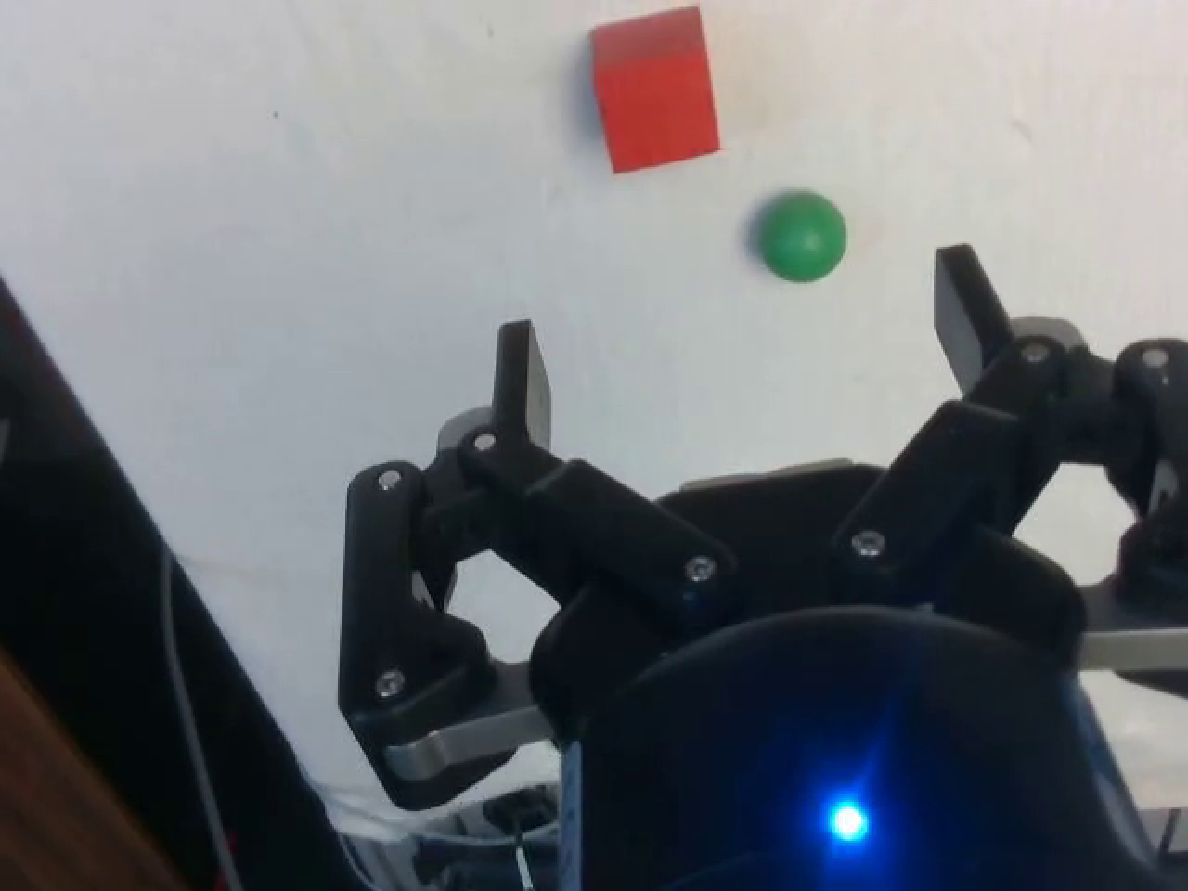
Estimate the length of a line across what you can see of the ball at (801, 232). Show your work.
Real span ≈ 4.3 cm
Edges: (768, 269), (829, 201)
Span in the image = √((829 − 768)² + (269 − 201)²) = 91 px
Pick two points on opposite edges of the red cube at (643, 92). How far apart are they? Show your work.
Real span ≈ 5.0 cm
Edges: (597, 102), (712, 78)
Span in the image = √((712 − 597)² + (102 − 78)²) = 117 px
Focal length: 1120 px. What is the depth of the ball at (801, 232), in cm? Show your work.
Depth = focal length × real span ÷ span in the image = 1120 × 4.3 ÷ 91 = 52.9 cm
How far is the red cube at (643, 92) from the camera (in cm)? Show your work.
Depth = focal length × real span ÷ span in the image = 1120 × 5.0 ÷ 117 = 47.9 cm
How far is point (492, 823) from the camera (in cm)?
97.0
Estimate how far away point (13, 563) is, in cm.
151.9
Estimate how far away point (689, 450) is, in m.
0.688
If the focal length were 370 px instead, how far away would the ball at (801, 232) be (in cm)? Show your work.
Depth = focal length × real span ÷ span in the image = 370 × 4.3 ÷ 91 = 17.5 cm
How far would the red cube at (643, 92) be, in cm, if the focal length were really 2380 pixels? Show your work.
Depth = focal length × real span ÷ span in the image = 2380 × 5.0 ÷ 117 = 101.7 cm
